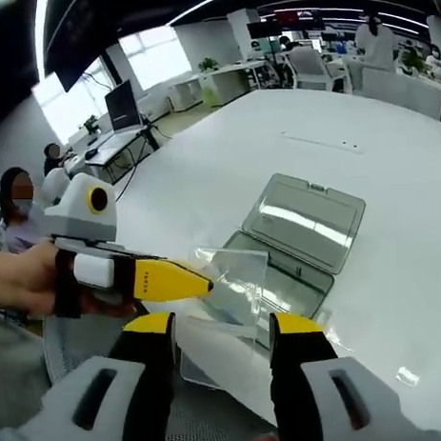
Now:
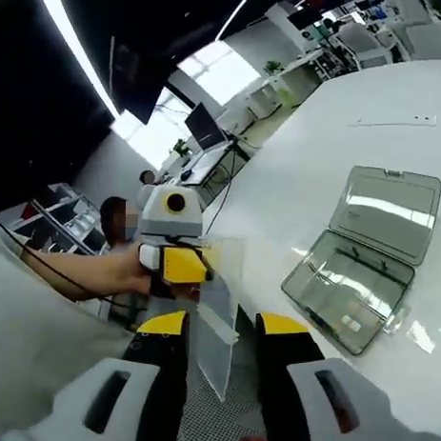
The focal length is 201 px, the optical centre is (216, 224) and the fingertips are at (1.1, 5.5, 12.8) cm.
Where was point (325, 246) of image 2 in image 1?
[235, 246]
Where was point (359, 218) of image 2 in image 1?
[274, 224]
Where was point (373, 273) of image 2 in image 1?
[287, 278]
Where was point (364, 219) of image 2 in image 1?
[279, 225]
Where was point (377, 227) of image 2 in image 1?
[293, 234]
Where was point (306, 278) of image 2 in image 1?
[213, 277]
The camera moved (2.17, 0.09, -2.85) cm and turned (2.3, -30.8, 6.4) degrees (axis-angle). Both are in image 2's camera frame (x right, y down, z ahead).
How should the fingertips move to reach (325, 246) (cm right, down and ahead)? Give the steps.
Match in image 1: (235, 246)
Lens distortion: too large to triangulate
Depth ≈ 28.4 cm
Right of the camera ≈ 17.2 cm
Down from the camera ≈ 3.5 cm
From the fingertips = (right, down, depth) - fingertips = (17.2, 3.5, 28.4) - (1.1, 5.5, 12.8) = (16.1, -2.0, 15.6) cm
Would closing now pinch that exact spot? no
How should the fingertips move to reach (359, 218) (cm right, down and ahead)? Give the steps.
Match in image 1: (274, 224)
Lens distortion: too large to triangulate
Depth ≈ 24.4 cm
Right of the camera ≈ 21.3 cm
Down from the camera ≈ -0.9 cm
From the fingertips = (right, down, depth) - fingertips = (21.3, -0.9, 24.4) - (1.1, 5.5, 12.8) = (20.2, -6.4, 11.6) cm
Would closing now pinch that exact spot? no
